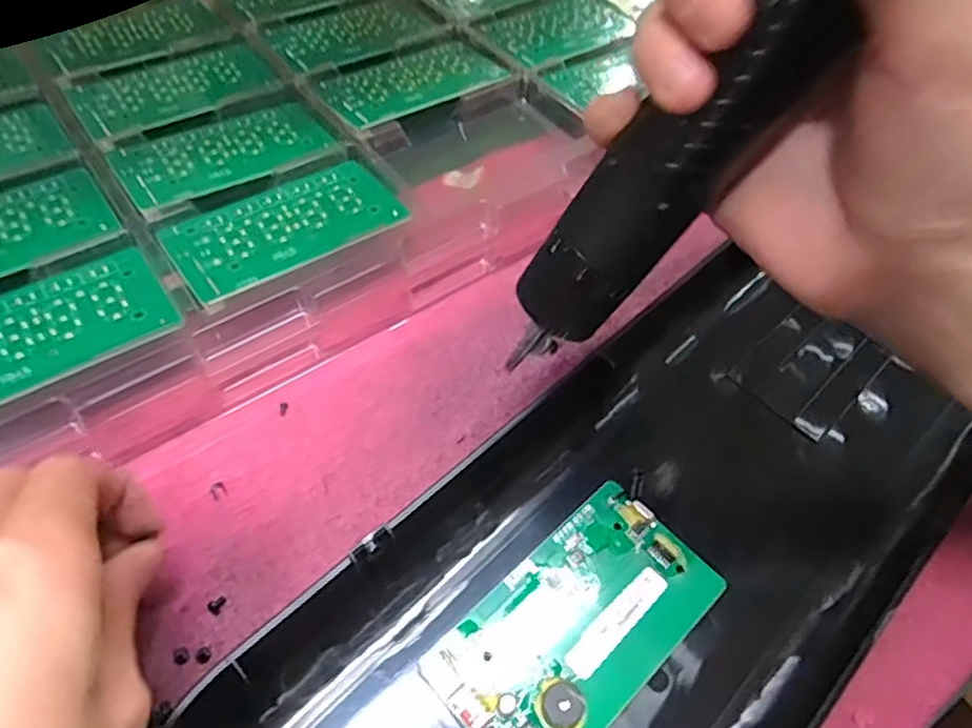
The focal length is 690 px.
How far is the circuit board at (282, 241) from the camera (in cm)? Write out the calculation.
Opposite edges: (176, 270), (389, 190)
True span ≈ 11.0 cm
Span in the image = sqrt((389 - 176)^2 + (270 - 190)^2) = 228 px
Distance = focal length * true span / span in the image = 690 * 11.0 / 228 = 33.3 cm
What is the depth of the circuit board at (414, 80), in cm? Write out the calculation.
Opposite edges: (333, 109), (487, 58)
True span ≈ 9.6 cm
Span in the image = sqrt((487 - 333)^2 + (109 - 58)^2) = 162 px
Distance = focal length * true span / span in the image = 690 * 9.6 / 162 = 40.9 cm
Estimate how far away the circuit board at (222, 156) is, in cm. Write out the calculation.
Opposite edges: (122, 185), (323, 128)
True span ≈ 11.1 cm
Span in the image = sqrt((323 - 122)^2 + (185 - 128)^2) = 209 px
Distance = focal length * true span / span in the image = 690 * 11.1 / 209 = 36.6 cm
